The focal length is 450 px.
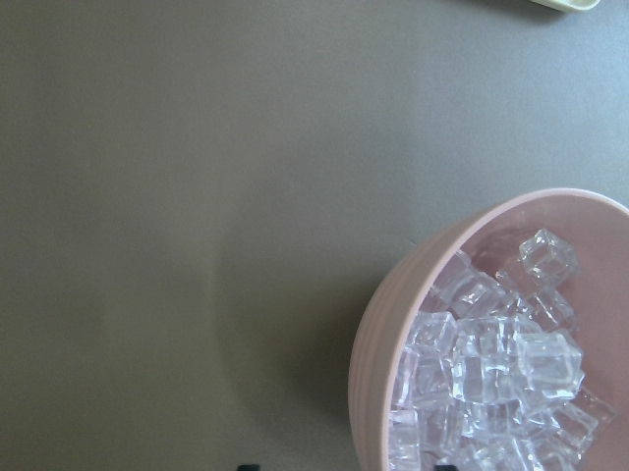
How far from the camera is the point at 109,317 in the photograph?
23.4cm

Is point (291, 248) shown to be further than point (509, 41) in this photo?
No

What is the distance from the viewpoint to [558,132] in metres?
0.323

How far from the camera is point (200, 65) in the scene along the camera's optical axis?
0.815 feet

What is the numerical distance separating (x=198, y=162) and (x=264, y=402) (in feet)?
0.460

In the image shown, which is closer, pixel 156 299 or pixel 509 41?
pixel 156 299

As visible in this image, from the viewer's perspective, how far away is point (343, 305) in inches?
10.75

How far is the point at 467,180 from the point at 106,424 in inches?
10.03

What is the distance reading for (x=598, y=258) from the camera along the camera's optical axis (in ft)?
0.778

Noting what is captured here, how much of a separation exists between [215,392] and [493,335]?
153mm

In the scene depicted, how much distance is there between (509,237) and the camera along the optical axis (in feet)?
0.804

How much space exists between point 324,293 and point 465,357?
0.085 metres

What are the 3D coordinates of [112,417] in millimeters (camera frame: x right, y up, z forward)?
(-106, -94, 234)

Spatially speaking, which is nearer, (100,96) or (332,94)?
(100,96)

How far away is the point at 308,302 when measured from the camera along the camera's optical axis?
0.266 meters

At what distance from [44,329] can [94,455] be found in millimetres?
70

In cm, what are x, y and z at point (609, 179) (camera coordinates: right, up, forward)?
(21.7, 4.2, 33.8)

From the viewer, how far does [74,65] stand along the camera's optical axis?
229mm

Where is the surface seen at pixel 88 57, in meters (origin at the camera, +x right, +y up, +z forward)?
(-0.117, 0.091, 0.231)

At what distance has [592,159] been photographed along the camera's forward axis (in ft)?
1.092

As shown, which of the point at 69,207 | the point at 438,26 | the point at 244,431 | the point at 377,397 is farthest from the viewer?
the point at 438,26

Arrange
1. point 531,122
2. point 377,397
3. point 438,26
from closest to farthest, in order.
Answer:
1. point 377,397
2. point 438,26
3. point 531,122

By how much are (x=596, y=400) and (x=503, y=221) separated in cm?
11.9
